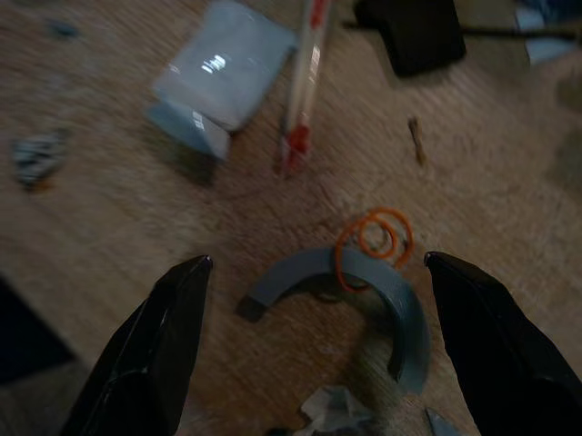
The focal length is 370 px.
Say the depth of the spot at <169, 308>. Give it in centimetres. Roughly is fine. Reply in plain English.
It's 8 cm away.
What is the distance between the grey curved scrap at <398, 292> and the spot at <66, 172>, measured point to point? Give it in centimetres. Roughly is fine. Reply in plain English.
Somewhere around 13 cm.
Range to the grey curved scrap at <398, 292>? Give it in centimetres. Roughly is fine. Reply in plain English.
12 cm or so.
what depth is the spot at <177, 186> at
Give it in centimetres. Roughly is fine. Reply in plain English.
13 cm from the camera.
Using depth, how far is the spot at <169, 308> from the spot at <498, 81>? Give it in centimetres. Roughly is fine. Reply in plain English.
14 cm
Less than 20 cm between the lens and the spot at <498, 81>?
yes
